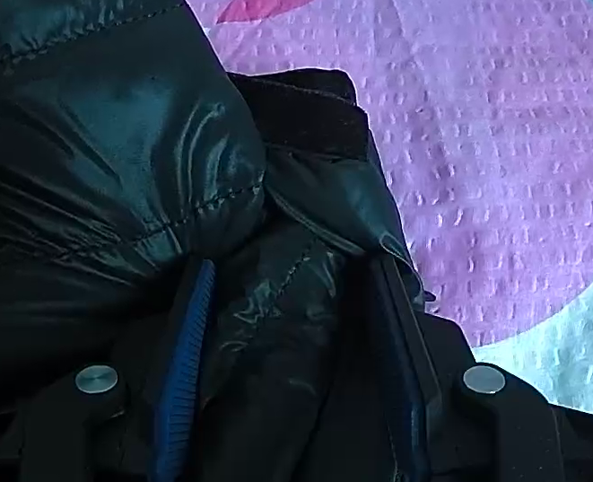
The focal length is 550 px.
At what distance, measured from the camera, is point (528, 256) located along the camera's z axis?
153 mm

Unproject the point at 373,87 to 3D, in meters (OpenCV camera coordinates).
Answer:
(0.026, -0.051, 0.178)

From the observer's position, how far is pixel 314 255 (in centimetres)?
12.0

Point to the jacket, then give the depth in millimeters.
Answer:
(1,96), 95 millimeters

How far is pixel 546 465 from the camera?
62mm

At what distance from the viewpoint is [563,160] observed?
163 millimetres

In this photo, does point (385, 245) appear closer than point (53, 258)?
No

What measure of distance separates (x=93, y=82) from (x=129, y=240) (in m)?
0.033

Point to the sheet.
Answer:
(514,96)

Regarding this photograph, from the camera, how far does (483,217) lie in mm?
158

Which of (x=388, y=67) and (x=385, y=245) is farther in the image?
(x=388, y=67)

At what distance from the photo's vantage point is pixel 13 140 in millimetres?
96

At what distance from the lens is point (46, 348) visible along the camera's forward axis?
0.338ft

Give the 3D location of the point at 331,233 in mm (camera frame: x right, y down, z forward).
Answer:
(8, -2, 123)

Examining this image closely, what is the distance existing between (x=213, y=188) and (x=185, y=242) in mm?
13

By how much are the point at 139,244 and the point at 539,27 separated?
6.55 inches

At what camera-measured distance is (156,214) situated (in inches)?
4.32

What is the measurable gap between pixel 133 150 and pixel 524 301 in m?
0.112

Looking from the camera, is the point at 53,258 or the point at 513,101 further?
the point at 513,101
